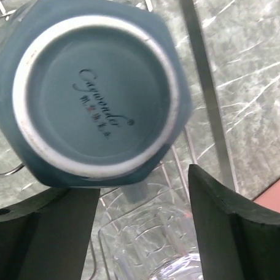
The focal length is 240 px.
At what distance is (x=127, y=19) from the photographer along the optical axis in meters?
0.065

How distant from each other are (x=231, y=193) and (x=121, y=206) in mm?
176

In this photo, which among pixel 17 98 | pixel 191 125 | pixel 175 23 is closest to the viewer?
pixel 17 98

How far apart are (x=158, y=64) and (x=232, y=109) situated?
207 millimetres

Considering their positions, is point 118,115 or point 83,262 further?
point 83,262

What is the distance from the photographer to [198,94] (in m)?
0.238

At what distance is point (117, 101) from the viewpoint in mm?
71

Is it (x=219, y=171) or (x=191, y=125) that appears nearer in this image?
(x=191, y=125)

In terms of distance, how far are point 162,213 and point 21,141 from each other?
0.744 feet

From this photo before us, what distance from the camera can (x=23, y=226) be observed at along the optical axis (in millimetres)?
64

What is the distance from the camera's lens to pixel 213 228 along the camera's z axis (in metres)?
0.087

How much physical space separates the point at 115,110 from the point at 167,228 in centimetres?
23.9

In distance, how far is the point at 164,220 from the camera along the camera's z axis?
27.4 centimetres

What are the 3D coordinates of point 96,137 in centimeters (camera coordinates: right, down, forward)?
(-1.3, -0.1, 7.3)

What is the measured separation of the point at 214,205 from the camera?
85mm

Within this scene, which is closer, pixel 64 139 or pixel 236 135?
pixel 64 139

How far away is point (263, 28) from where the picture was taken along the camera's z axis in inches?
9.27

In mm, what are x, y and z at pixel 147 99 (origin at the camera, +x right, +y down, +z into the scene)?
(2, -12, 74)

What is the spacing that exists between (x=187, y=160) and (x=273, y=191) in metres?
0.129

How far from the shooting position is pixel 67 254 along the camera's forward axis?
0.096 meters

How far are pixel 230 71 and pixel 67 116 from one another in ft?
0.701

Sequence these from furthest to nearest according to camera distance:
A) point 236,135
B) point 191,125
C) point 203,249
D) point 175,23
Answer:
point 236,135
point 191,125
point 175,23
point 203,249

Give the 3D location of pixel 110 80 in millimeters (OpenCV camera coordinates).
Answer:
(-8, -17, 69)
